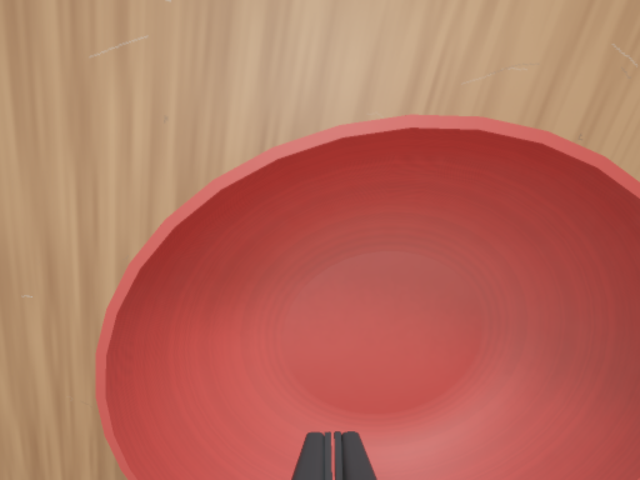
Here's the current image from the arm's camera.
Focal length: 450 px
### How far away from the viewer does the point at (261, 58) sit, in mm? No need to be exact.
139 millimetres

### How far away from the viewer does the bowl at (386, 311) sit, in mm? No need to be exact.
175 millimetres

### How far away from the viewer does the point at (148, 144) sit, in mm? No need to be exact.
149 millimetres

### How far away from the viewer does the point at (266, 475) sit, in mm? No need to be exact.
189 millimetres

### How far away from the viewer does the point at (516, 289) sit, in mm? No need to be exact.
169 millimetres

